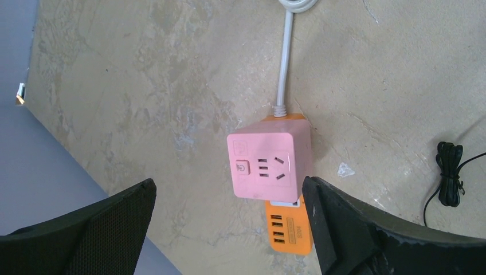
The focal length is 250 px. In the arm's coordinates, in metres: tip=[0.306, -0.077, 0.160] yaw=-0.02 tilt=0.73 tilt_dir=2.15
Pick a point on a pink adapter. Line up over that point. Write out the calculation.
Pink adapter: at (269, 145)
Spot straight below the gripper: (267, 153)
Gap right in the image ~ 0.000 m
Gap up in the image ~ 0.006 m
Image right, in the arm's axes = (cos(yaw), sin(yaw)) = (cos(-0.02), sin(-0.02)) = (1.000, -0.020)
Image up, in the arm's axes = (-sin(yaw), cos(yaw)) = (0.020, 1.000)
Move = gap right * image right + gap up * image up = 0.000 * (1.000, -0.020) + 0.006 * (0.020, 1.000) = (0.000, 0.006) m
Target = tip + move = (0.306, -0.077) + (0.000, 0.006) = (0.306, -0.071) m
Distance to move = sqrt(0.000**2 + 0.006**2) = 0.006 m
Lined up before the move (within 0.02 m)? 0.006 < 0.02, so yes
